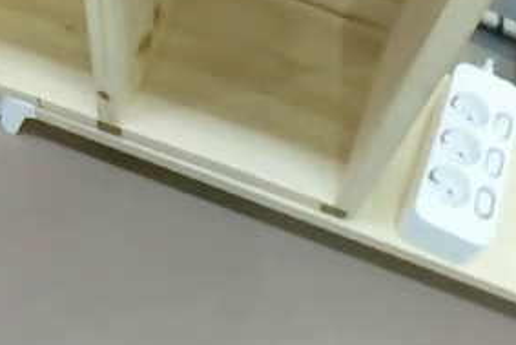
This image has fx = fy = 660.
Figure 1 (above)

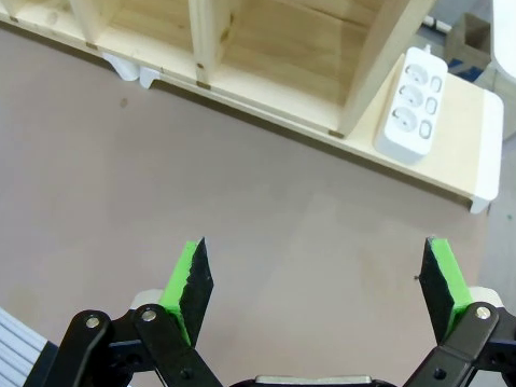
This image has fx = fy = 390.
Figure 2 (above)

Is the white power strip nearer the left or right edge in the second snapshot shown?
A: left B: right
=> B
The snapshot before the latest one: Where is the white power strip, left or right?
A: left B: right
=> B
